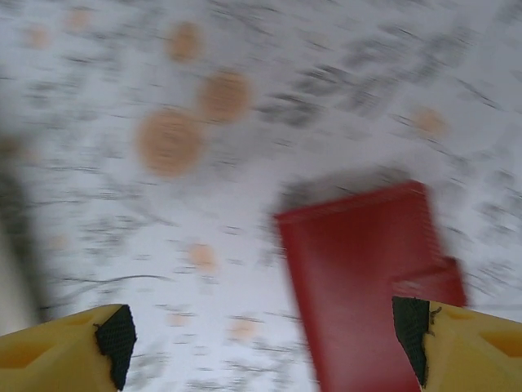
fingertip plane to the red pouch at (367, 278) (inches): 2.0
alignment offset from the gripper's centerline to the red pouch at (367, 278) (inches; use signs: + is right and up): 1.9, -1.1
